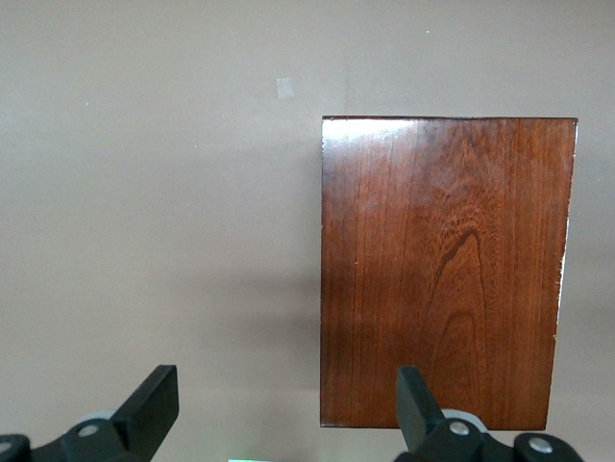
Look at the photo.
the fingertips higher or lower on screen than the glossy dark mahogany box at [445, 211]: Lower
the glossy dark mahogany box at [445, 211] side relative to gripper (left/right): Right
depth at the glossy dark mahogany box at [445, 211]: 0.383 meters
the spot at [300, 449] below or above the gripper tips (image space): Below
